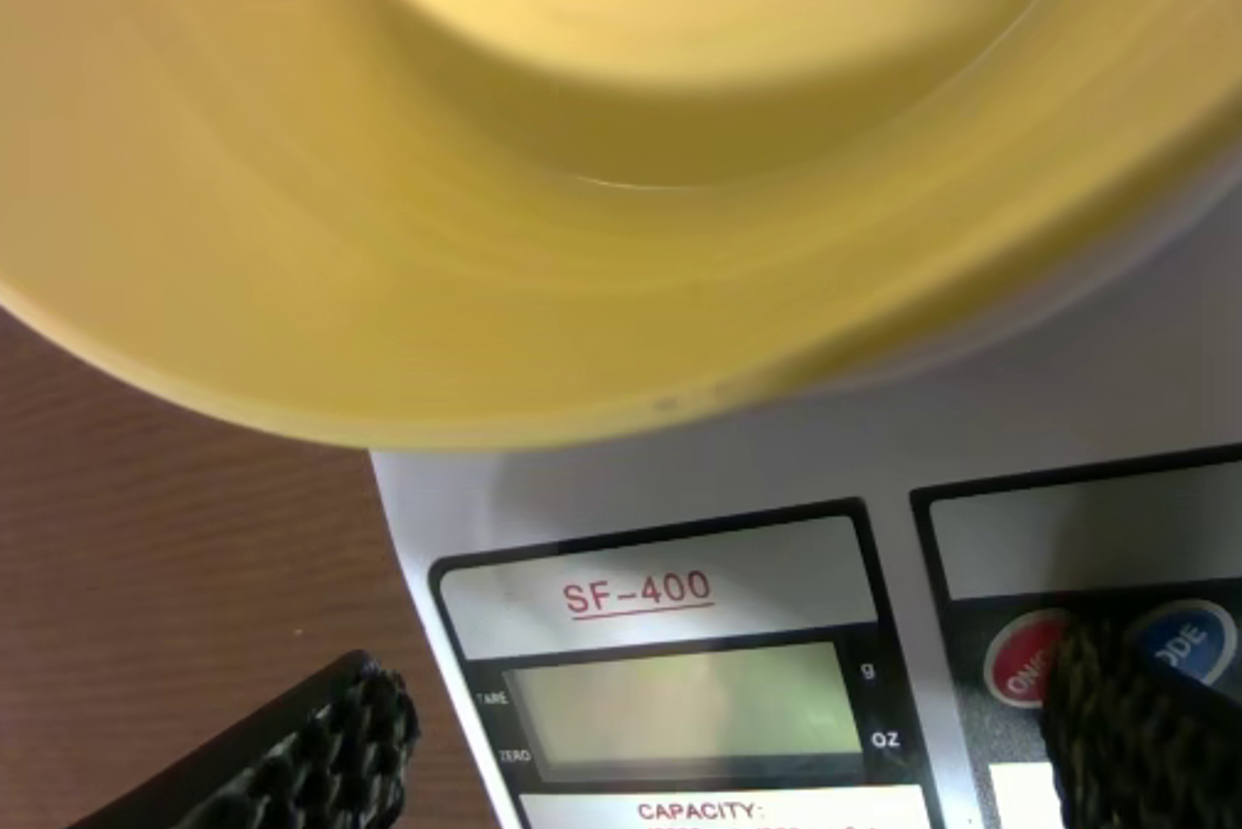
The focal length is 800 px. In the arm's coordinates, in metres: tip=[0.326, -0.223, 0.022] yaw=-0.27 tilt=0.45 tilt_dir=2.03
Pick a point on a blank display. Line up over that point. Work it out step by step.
Blank display: at (694, 714)
Where the gripper would land: (746, 647)
Error right in the image ~ -0.008 m
Error up in the image ~ -0.012 m
Image right, in the arm's axes = (cos(yaw), sin(yaw)) = (cos(-0.27), sin(-0.27)) = (0.964, -0.267)
Image up, in the arm's axes = (-sin(yaw), cos(yaw)) = (0.267, 0.964)
Move = error right * image right + error up * image up = -0.008 * (0.964, -0.267) + (-0.012) * (0.267, 0.964) = (-0.011, -0.009) m
Target = tip + move = (0.326, -0.223) + (-0.011, -0.009) = (0.315, -0.232) m
Length of the move = sqrt((-0.011)**2 + (-0.009)**2) = 0.014 m
Lined up to begin with (within 0.02 m)? 0.014 < 0.02, so yes
